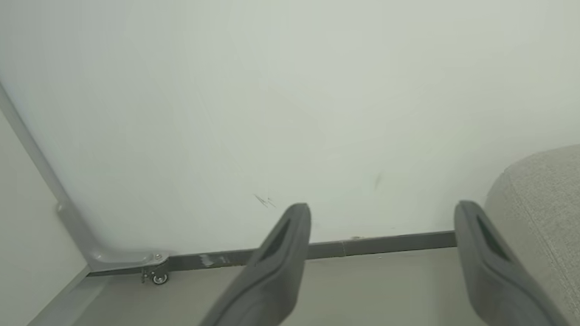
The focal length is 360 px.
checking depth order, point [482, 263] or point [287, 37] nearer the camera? point [482, 263]
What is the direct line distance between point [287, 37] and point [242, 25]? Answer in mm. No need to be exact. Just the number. 86
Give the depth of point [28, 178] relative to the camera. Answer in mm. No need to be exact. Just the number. 987
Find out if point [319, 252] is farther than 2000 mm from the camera nope
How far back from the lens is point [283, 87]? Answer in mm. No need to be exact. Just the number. 786
